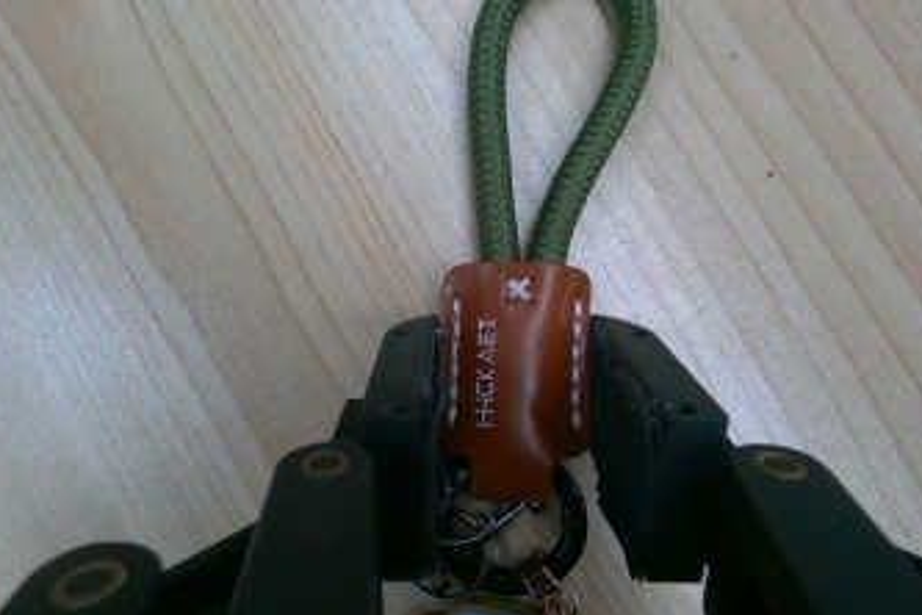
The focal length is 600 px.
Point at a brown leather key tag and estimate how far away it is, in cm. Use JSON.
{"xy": [516, 303], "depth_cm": 8.5}
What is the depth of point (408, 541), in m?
0.074
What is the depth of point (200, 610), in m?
0.061
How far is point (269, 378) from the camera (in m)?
0.112
